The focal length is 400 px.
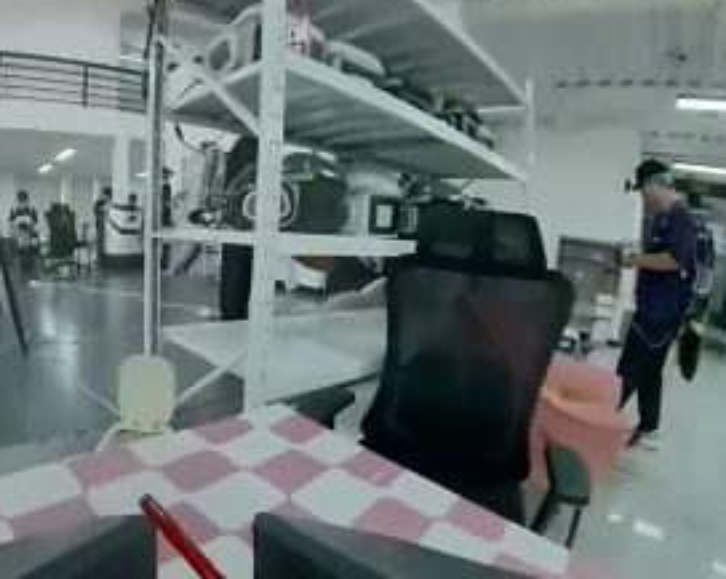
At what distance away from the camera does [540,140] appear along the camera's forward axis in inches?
219.01

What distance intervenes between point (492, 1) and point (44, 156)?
22.097 feet

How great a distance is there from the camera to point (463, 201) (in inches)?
73.97

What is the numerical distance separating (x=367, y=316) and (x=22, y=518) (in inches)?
74.02

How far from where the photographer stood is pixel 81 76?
5336mm

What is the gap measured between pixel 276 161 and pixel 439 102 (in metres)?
1.255

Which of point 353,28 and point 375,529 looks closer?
point 375,529

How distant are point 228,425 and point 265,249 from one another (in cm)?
45.9

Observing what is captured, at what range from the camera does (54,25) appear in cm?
467.0

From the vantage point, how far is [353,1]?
1.308 m

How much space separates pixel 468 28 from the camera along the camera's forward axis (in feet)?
10.796

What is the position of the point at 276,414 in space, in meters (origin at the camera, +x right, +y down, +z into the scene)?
(-0.127, 0.195, 0.601)

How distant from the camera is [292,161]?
1.221 meters

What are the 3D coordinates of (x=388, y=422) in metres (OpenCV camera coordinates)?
(0.088, 0.393, 1.210)

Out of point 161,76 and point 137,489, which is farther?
point 161,76

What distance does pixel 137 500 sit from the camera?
13.18 inches

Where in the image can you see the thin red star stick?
(193, 556)

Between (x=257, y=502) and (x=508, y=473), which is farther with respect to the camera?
(x=508, y=473)
